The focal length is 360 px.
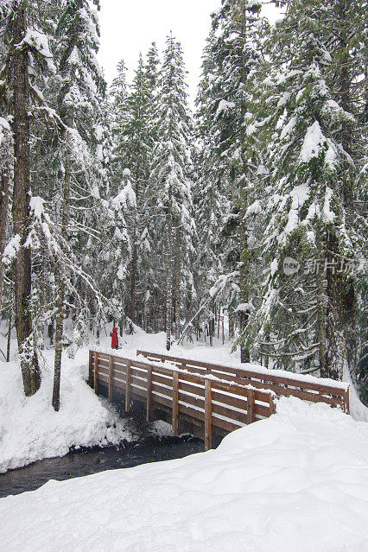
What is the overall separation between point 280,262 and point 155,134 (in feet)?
55.1

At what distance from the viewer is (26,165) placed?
36.9 ft

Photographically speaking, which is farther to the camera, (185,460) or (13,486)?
(13,486)

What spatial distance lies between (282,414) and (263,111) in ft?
25.3

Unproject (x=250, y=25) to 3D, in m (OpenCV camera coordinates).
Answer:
(2.57, -9.72, 13.49)

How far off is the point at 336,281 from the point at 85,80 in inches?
434

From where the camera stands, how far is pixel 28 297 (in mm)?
11412

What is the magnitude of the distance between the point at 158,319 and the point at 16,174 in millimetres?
25464

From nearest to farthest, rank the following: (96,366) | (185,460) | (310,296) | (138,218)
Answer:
1. (185,460)
2. (310,296)
3. (96,366)
4. (138,218)

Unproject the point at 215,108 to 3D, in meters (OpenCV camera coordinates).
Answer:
(1.33, -7.06, 14.77)

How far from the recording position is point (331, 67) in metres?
8.35

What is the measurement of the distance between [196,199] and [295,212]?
17.9 m

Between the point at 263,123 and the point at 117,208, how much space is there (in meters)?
12.5

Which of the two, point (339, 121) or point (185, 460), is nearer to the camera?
point (185, 460)

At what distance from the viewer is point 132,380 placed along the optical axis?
12733mm

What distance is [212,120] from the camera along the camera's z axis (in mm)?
14401

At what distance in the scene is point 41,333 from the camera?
11.5 m

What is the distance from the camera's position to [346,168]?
30.7 ft

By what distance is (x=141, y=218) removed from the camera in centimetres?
2623

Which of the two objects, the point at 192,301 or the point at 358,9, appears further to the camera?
the point at 192,301

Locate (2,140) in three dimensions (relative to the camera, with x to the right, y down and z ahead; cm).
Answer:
(-526, -393, 1028)

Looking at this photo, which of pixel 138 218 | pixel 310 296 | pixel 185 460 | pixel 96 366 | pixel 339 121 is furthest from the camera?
pixel 138 218

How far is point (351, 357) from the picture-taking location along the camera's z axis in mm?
11062
